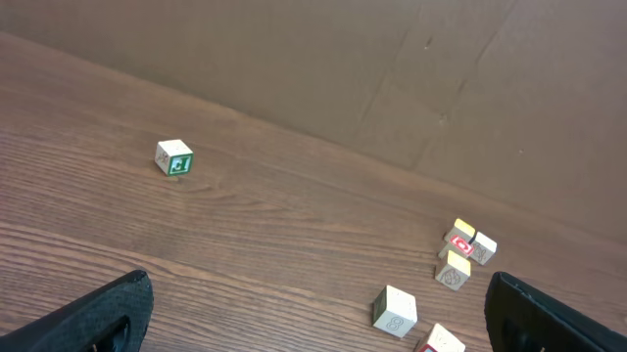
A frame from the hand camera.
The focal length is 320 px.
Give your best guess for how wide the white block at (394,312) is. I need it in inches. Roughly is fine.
The white block at (394,312) measures 2 in across.
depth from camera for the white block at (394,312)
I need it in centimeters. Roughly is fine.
The white block at (394,312) has a depth from the camera of 29 cm.
